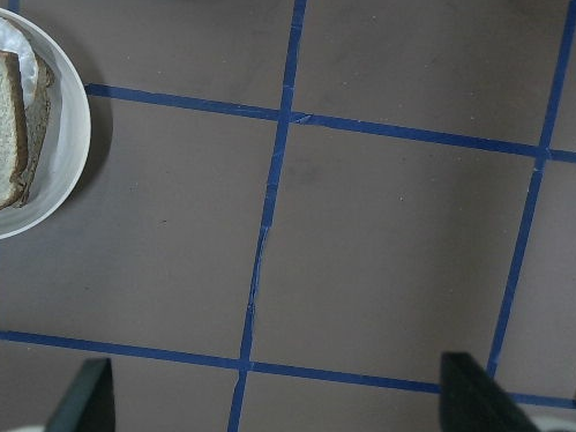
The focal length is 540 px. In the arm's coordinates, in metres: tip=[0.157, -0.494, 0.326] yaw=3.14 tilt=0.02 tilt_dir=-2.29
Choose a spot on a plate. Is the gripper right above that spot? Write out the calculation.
Plate: at (72, 127)
Where the gripper would land: (241, 203)
Gap right in the picture ≈ -0.146 m
Gap up in the picture ≈ 0.073 m
Picture right, in the arm's axes = (cos(yaw), sin(yaw)) = (cos(3.14), sin(3.14)) = (-1.000, 0.002)
Picture up, in the arm's axes = (-sin(yaw), cos(yaw)) = (-0.002, -1.000)
Move = gap right × picture right + gap up × picture up = -0.146 × (-1.000, 0.002) + 0.073 × (-0.002, -1.000) = (0.146, -0.073) m
New position = tip + move = (0.157, -0.494) + (0.146, -0.073) = (0.303, -0.567) m
Distance to move = √(0.146² + (-0.073)²) = 0.163 m
Lined up (within 0.02 m)? 0.163 ≥ 0.02, so no
